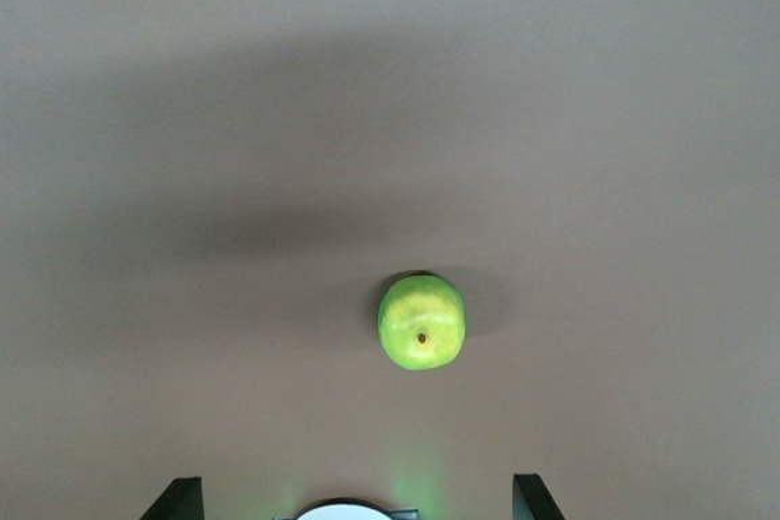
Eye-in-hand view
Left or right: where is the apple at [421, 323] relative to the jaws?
right
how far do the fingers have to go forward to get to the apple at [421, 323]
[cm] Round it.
28
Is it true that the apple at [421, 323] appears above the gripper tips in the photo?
yes
